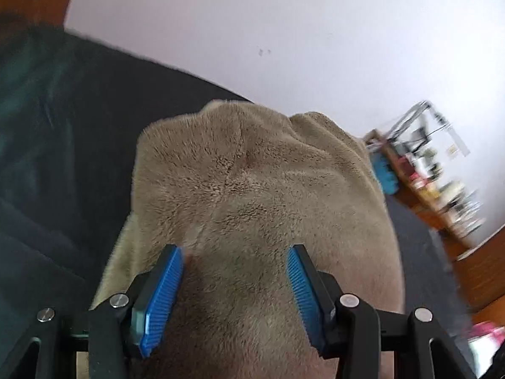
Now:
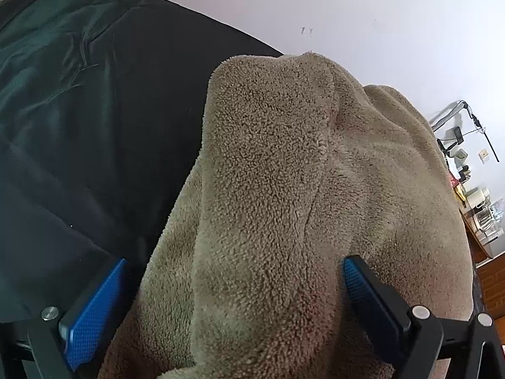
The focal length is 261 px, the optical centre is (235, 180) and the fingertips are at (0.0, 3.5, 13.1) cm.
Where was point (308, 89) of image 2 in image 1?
[212, 142]
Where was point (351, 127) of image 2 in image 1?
[262, 163]
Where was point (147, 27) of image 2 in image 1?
[101, 83]
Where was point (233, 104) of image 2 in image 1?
[149, 166]
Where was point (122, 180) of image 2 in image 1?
[87, 223]
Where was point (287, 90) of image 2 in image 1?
[192, 147]
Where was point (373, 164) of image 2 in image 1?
[280, 193]
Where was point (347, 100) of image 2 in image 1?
[257, 140]
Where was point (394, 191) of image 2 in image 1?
[298, 215]
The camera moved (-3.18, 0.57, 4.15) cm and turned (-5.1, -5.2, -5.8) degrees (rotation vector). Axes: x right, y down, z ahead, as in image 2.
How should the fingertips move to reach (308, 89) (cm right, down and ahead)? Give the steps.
In image 1: (212, 142)
Lens distortion: too large to triangulate
Depth by eye ≈ 12.4 cm
Right of the camera ≈ 3.8 cm
Down from the camera ≈ -4.7 cm
Offset = (right, down, depth) - fingertips = (3.8, -4.7, 12.4) - (0.0, 3.5, 13.1) = (3.8, -8.2, -0.7) cm
Would closing now pinch that exact spot? no
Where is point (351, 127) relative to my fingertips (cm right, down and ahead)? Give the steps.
In image 1: (262, 163)
Lens distortion: too large to triangulate
Depth by eye ≈ 13.1 cm
Right of the camera ≈ 6.4 cm
Down from the camera ≈ -2.9 cm
Offset = (right, down, depth) - fingertips = (6.4, -2.9, 13.1) - (0.0, 3.5, 13.1) = (6.4, -6.4, 0.0) cm
Would closing now pinch that exact spot? no
